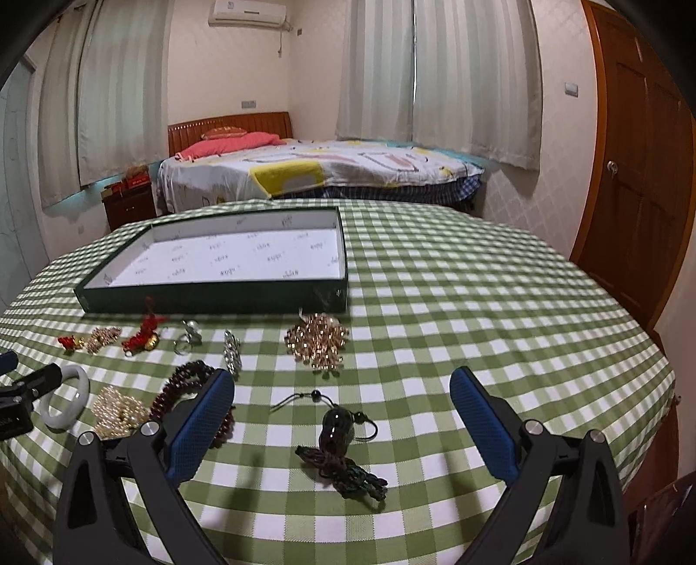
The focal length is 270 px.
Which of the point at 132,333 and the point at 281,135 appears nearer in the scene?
the point at 132,333

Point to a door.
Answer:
(644, 174)

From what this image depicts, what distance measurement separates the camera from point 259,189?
0.600 metres

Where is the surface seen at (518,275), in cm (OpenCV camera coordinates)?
(23.8, -3.1, 29.6)

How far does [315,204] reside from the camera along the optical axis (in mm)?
583

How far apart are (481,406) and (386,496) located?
71 millimetres

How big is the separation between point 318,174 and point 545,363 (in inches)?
27.63

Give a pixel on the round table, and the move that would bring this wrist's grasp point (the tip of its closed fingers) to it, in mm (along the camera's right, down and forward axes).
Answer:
(479,326), offset (124, -11, 84)

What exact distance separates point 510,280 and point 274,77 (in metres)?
3.166

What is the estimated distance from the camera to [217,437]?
130 millimetres

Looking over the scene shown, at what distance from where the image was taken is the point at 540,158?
40.84 inches

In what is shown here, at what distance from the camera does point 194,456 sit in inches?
2.60

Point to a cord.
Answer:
(337, 435)

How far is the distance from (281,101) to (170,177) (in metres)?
1.729

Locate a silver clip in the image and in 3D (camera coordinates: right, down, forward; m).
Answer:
(232, 351), at (-0.078, 0.039, 0.181)

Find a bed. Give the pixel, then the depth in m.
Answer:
[326, 170], 0.708 m

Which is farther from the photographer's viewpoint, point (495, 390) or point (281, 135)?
point (281, 135)

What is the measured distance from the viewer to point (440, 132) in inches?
54.24

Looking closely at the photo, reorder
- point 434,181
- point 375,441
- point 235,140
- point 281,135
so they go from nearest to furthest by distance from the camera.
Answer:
point 375,441 → point 434,181 → point 235,140 → point 281,135

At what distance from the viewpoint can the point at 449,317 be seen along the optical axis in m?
0.225

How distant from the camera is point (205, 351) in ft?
0.616

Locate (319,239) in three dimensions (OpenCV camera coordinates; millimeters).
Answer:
(-26, -80, 357)
